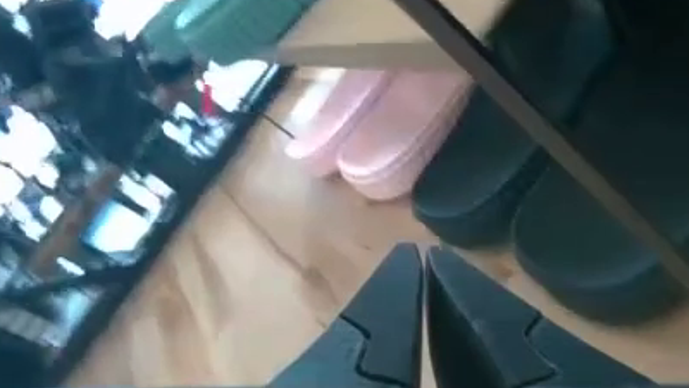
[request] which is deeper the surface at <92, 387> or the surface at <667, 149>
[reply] the surface at <92, 387>
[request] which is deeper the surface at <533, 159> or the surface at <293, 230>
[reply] the surface at <293, 230>
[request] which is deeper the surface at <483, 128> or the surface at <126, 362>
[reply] the surface at <126, 362>
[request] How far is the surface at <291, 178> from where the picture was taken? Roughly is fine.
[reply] 52 cm
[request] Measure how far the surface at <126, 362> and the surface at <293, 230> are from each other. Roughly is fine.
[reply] 25 cm
